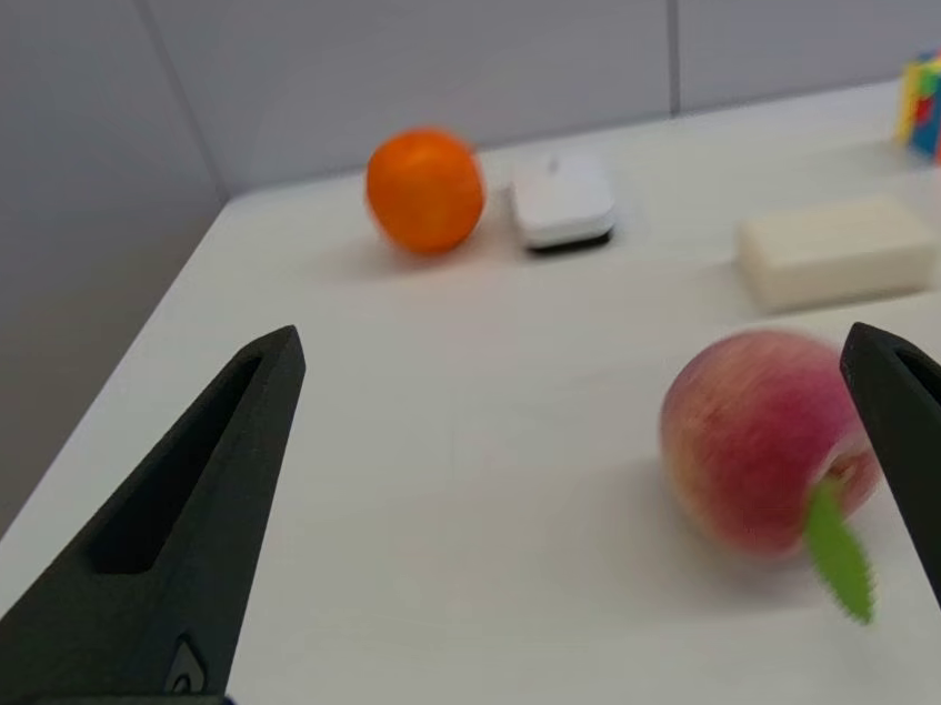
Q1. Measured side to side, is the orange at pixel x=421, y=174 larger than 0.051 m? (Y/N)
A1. Y

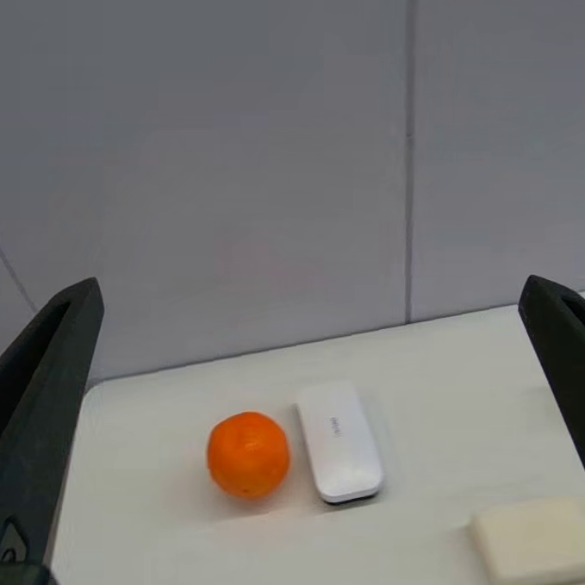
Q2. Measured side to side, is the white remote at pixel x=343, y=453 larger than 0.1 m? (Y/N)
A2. N

